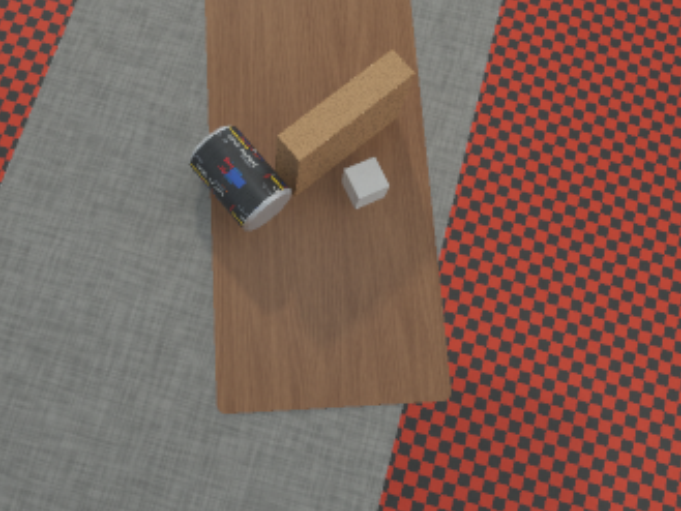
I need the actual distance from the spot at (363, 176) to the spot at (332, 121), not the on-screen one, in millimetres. 99
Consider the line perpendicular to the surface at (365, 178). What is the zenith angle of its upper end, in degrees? 1
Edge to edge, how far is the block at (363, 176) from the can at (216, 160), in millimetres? 70
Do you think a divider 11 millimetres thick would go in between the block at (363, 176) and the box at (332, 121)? Yes.
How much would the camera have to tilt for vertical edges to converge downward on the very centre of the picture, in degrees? 16
